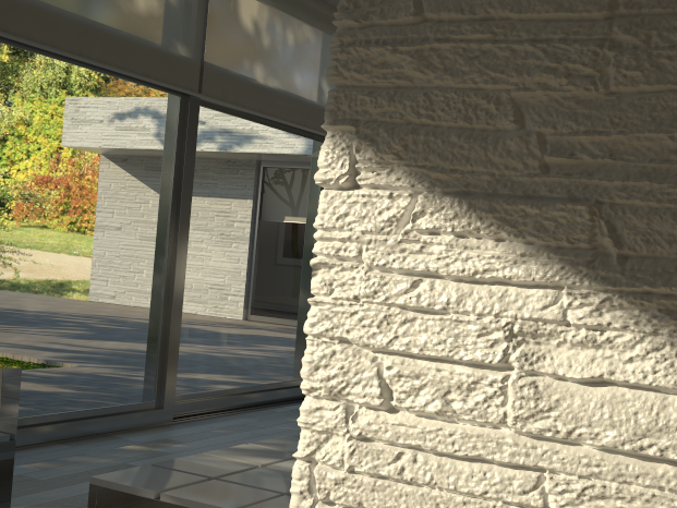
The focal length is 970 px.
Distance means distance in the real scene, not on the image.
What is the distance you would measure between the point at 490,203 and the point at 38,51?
14.9ft

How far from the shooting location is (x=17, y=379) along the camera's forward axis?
11.7 feet

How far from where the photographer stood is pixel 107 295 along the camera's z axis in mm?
5697

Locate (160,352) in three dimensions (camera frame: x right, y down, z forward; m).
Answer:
(-1.10, 0.62, 6.12)

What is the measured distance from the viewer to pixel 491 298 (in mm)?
1040

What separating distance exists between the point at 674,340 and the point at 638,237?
11 centimetres

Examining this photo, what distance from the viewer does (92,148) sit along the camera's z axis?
217 inches

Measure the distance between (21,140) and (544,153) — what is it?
4.49 meters

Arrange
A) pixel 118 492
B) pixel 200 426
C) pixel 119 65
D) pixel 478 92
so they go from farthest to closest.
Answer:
pixel 200 426 → pixel 119 65 → pixel 118 492 → pixel 478 92

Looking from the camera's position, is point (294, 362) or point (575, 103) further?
point (294, 362)

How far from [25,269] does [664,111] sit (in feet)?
15.3

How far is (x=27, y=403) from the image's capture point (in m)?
5.25

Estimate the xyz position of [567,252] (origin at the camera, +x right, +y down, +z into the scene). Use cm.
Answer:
(24, 0, 100)

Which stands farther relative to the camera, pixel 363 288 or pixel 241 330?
pixel 241 330

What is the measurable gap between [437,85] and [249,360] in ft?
20.2

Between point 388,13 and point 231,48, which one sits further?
point 231,48

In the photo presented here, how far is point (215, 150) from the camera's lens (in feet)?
21.7

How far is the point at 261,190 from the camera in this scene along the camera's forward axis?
7088 millimetres

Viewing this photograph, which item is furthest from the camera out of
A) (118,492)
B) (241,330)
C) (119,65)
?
(241,330)

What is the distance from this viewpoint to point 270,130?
7142 mm

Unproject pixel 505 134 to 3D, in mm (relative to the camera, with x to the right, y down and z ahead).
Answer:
(182, -130, 1048)

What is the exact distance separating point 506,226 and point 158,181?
16.9 ft

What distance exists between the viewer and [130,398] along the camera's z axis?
592 centimetres
